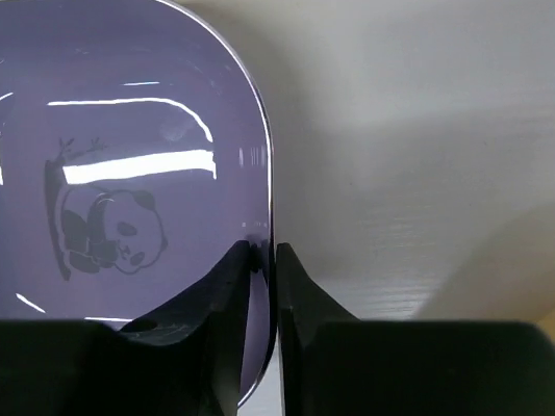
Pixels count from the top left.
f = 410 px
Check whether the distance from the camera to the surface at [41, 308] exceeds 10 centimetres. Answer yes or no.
yes
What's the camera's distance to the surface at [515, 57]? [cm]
13.4 centimetres
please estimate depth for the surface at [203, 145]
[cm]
15.4 centimetres
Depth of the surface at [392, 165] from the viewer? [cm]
14.6 centimetres
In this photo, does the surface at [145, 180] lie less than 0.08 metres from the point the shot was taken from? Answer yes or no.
no
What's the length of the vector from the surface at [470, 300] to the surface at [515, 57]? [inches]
3.5 inches
